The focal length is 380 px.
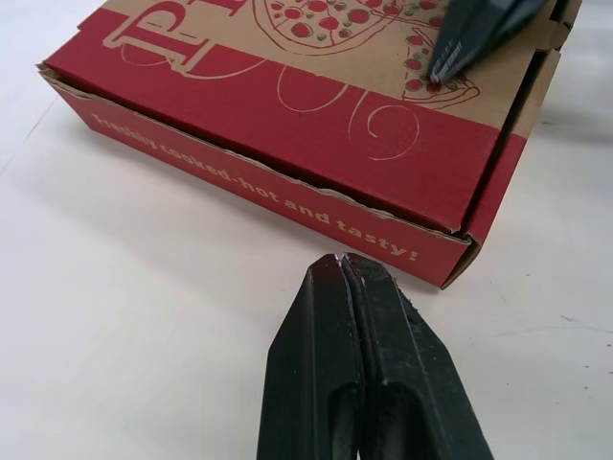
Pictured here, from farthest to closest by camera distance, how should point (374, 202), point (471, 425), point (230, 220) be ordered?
point (230, 220)
point (374, 202)
point (471, 425)

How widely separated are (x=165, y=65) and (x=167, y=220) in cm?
7.2

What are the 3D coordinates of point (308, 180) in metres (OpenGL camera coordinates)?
(0.001, 0.018, -0.136)

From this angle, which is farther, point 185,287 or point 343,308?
point 185,287

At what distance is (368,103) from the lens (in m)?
0.14

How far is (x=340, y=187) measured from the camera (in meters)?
0.13

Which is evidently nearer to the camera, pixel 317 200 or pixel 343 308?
pixel 343 308

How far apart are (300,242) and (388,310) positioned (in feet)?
0.34

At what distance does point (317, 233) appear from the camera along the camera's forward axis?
170 mm

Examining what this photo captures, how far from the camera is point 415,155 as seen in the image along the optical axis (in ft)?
0.42

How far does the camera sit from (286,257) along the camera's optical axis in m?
0.17

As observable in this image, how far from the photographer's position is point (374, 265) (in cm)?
8.1

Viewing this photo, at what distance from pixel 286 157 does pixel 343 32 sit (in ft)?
0.23

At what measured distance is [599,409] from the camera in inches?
5.20

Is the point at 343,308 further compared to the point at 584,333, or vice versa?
the point at 584,333

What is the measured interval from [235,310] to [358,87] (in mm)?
106

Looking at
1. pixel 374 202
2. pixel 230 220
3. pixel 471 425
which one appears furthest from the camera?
pixel 230 220

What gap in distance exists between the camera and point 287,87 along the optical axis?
0.15 m

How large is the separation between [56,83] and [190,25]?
71mm

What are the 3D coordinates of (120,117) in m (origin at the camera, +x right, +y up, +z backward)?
(-0.087, 0.053, -0.173)

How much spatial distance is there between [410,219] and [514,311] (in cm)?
6.7

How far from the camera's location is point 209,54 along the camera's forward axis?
165 millimetres

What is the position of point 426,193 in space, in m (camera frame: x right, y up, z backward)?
(0.039, 0.012, -0.122)
